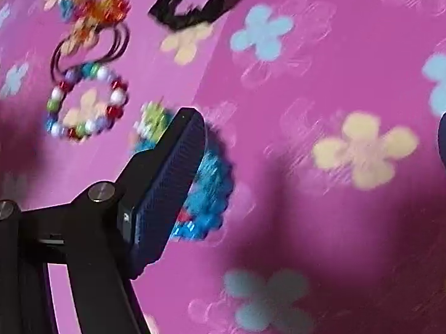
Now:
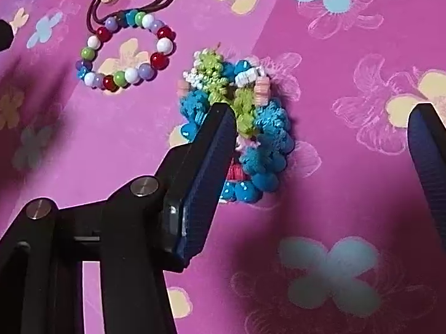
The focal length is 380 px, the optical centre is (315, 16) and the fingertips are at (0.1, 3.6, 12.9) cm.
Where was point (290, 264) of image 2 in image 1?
[235, 294]
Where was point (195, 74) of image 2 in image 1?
[144, 125]
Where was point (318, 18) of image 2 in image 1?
[251, 66]
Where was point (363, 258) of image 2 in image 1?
[297, 287]
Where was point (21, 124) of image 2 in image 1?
[1, 173]
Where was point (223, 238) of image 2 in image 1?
[176, 272]
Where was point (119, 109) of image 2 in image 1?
[83, 158]
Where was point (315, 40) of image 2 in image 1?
[248, 88]
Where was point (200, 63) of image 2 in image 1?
[147, 115]
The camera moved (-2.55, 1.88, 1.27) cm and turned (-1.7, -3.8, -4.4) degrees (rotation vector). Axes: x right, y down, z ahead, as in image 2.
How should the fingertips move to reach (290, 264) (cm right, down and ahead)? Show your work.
In image 1: (235, 294)
Lens distortion: too large to triangulate
Depth ~ 12.4 cm
Right of the camera ~ -1.0 cm
Down from the camera ~ 9.6 cm
Offset = (right, down, depth) - fingertips = (-1.0, 9.6, 12.4) - (0.1, 3.6, 12.9) = (-1.1, 6.0, -0.5) cm
If I closed now, would that point be between the fingertips? no
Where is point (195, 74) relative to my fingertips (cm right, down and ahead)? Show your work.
In image 1: (144, 125)
Lens distortion: too large to triangulate
Depth ~ 18.4 cm
Right of the camera ~ -6.1 cm
Down from the camera ~ 3.0 cm
Offset = (right, down, depth) - fingertips = (-6.1, 3.0, 18.4) - (0.1, 3.6, 12.9) = (-6.2, -0.6, 5.5) cm
If I closed now, would that point be between the fingertips? no
